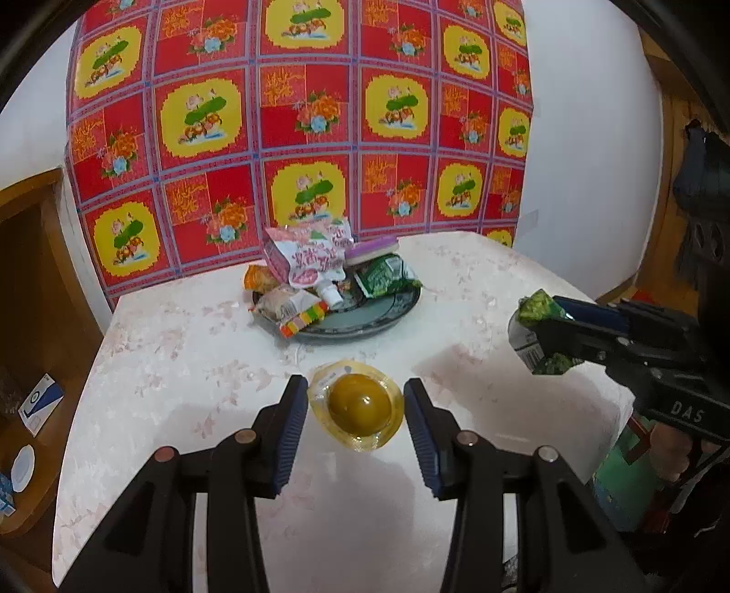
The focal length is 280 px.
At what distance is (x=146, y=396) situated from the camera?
0.182 m

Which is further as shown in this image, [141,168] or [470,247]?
[470,247]

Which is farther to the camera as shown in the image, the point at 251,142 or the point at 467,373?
the point at 251,142

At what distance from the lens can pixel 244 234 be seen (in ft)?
1.263

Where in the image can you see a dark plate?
(388,315)

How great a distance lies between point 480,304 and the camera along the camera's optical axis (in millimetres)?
293

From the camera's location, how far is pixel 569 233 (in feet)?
2.321

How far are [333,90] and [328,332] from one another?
34.3cm

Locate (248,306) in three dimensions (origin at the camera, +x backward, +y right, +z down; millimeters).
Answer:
(-293, -115, -5)

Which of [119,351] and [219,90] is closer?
[119,351]

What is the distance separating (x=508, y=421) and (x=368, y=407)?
13.0 centimetres

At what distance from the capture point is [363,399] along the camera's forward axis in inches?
4.16

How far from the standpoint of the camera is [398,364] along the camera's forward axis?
0.726ft

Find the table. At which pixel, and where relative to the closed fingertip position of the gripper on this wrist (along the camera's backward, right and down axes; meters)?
(183, 365), offset (-0.085, -0.153, 0.014)

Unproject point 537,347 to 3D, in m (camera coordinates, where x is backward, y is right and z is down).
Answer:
(-0.127, 0.100, 0.020)

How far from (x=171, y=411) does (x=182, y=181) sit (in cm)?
30.4

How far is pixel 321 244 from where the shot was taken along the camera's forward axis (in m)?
0.275

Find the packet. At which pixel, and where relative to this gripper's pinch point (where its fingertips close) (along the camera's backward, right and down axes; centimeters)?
(524, 337), offset (-0.1, 9.4, -2.0)

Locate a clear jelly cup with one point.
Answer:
[358,406]

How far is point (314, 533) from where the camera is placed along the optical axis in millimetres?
113

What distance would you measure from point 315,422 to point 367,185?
0.369 metres
